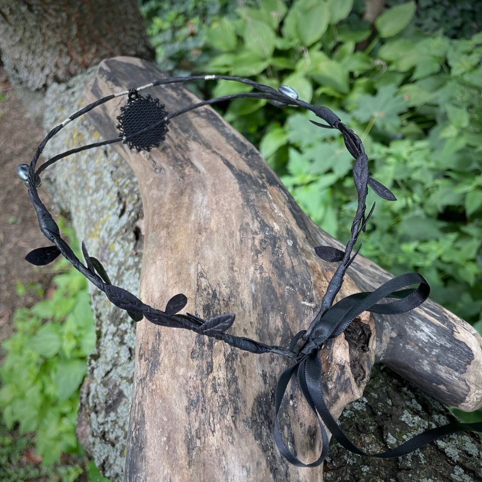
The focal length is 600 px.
I want to know how far the black fabric leaf at pixel 361,174 is from the camera. Give it in cm.

35.6 centimetres

Is the woven black medallion nearer the camera than the spot at 403,159, or is it the reverse?

the woven black medallion

Between the spot at 55,99 and the spot at 192,339, which is at greater depth?

the spot at 55,99

The black fabric leaf at pixel 361,174 and the woven black medallion at pixel 142,122: distance in cm?

19.0 centimetres

